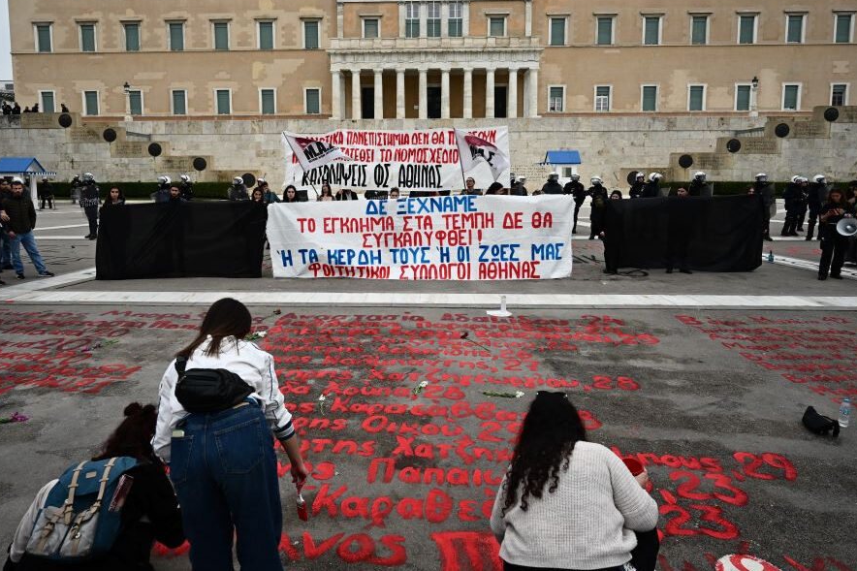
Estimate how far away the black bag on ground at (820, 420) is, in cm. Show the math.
Endpoints: (802, 414), (839, 434)
Physical size ≈ 31.3 cm
Apparent size = √((839 − 802)² + (434 − 414)²) = 42 px
Focal length ≈ 590 px
Distance from the camera = focal length × physical size ÷ apparent size = 590 × 31.3 ÷ 42 = 439.7 cm
